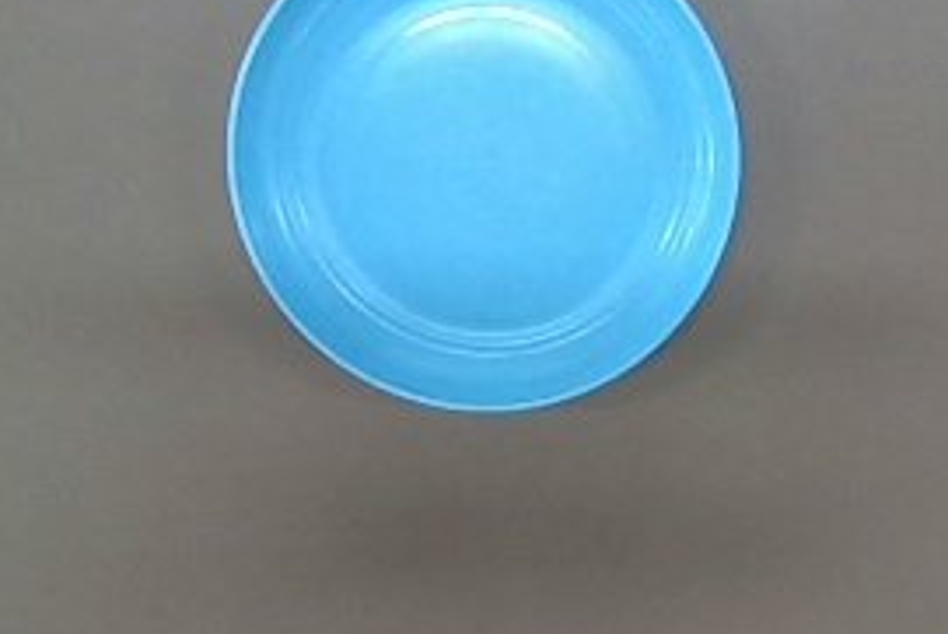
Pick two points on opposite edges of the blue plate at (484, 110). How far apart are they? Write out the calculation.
Physical span ≈ 19.7 cm
Opposite edges: (229, 154), (739, 154)
Span in pixels = 739 - 229 = 510 px
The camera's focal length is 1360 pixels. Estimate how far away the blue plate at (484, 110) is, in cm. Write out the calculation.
Distance = focal length · physical span / span in pixels = 1360 · 19.7 / 510 = 52.5 cm
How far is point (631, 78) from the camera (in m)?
0.534
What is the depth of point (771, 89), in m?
0.545
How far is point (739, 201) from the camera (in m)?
0.556
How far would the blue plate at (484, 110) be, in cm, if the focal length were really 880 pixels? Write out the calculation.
Distance = focal length · physical span / span in pixels = 880 · 19.7 / 510 = 34.0 cm
